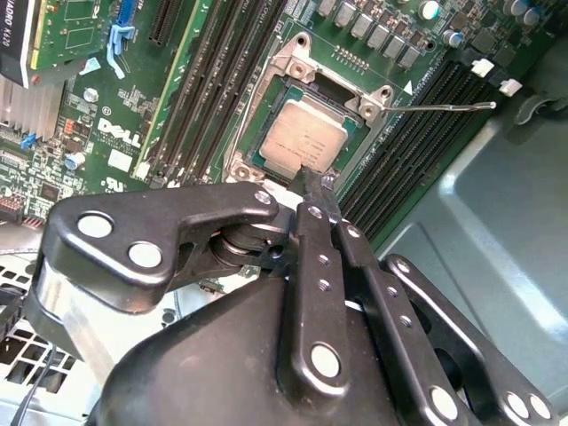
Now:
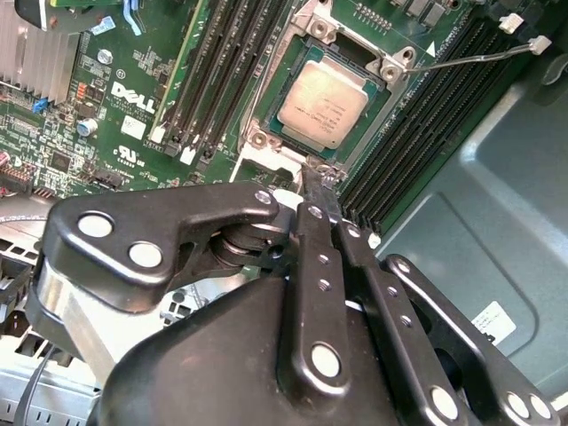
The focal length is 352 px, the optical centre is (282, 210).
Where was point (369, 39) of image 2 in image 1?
[347, 78]
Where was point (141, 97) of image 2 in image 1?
[127, 132]
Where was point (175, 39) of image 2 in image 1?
[158, 79]
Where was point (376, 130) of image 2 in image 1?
[357, 163]
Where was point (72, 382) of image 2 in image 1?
[61, 407]
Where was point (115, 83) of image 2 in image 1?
[102, 120]
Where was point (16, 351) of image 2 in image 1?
[6, 378]
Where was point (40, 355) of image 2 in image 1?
[29, 381]
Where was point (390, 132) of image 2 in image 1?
[370, 165]
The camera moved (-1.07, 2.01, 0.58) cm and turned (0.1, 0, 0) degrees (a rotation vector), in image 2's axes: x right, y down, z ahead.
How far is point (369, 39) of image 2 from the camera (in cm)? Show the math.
Match in image 1: (347, 78)
Lens distortion: small
Corrected for the turn = (347, 78) rotated by (-0.1, 0, 0) degrees = (347, 79)
Shift in y = 79 - 39 = 40 px
Pixels from centre = 79 - 210 = -131 px
Depth = (focal length * move down - pixels from centre * move ahead) / shift = (352 * 2.01 - (-131) * 0.58) / 40 = (707.52 - (-75.98)) / 40 = 783.5 / 40 = 19.6 cm
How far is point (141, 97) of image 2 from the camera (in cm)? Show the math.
Match in image 1: (127, 132)
Lens distortion: small
Corrected for the turn = (127, 132) rotated by (-0.1, 0, 0) degrees = (127, 133)
Shift in y = 133 - 97 = 36 px
Pixels from centre = 133 - 210 = -77 px
Depth = (focal length * move down - pixels from centre * move ahead) / shift = (352 * 2.01 - (-77) * 0.58) / 36 = (707.52 - (-44.66)) / 36 = 752.18 / 36 = 20.9 cm
